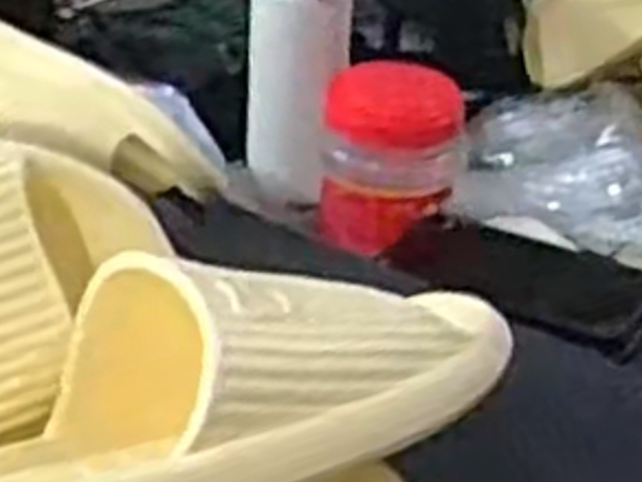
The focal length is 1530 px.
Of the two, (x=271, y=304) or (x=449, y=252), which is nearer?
(x=271, y=304)

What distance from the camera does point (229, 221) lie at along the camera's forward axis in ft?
2.836

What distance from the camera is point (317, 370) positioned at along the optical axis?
451 millimetres

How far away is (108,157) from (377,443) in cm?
41.1

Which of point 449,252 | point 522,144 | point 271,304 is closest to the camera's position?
point 271,304

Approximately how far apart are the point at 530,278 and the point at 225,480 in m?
0.545

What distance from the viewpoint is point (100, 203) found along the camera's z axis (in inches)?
21.74

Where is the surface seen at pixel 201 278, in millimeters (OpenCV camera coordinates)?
(-36, 11, 467)

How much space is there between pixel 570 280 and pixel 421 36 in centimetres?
46.7

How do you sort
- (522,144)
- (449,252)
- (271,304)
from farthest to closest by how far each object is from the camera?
(522,144) → (449,252) → (271,304)

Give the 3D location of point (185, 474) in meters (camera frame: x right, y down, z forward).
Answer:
(-0.037, 0.064, 0.429)

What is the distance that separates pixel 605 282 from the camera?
92.0 centimetres

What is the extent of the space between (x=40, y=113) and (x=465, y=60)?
1.863 ft

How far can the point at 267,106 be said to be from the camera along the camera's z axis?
1037 millimetres

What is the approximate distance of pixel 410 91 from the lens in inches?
39.34

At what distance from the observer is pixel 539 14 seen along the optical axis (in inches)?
55.89

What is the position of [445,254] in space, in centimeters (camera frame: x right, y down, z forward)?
(8.1, 0.8, 98.6)

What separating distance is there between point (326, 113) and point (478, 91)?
12.46 inches

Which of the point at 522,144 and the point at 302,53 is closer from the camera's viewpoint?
the point at 302,53

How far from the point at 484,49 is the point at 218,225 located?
0.512 metres

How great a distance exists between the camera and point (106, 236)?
551 mm

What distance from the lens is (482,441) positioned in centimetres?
67.4
